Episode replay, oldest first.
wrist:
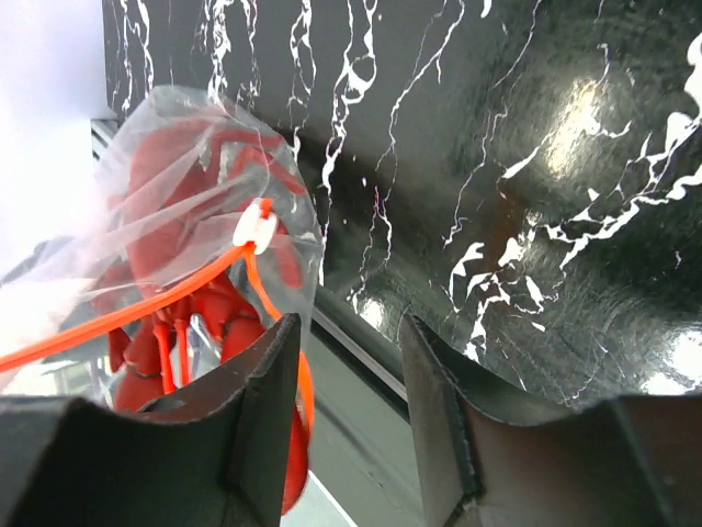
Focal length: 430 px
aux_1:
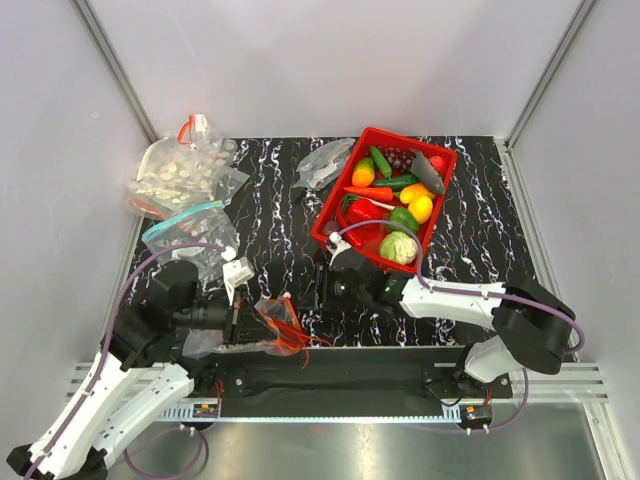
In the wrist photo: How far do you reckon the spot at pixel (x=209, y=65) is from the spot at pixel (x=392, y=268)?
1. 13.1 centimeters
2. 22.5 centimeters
2

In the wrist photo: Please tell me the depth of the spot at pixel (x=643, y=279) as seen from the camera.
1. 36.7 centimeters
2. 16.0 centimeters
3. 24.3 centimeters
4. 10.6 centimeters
2

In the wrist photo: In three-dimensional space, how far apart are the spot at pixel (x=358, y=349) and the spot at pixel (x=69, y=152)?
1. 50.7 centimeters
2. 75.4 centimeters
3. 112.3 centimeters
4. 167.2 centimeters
1

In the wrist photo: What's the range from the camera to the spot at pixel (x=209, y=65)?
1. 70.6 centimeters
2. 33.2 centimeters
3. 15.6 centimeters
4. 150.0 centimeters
2

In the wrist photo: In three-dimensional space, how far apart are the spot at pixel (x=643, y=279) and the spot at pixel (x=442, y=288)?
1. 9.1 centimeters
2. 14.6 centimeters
1

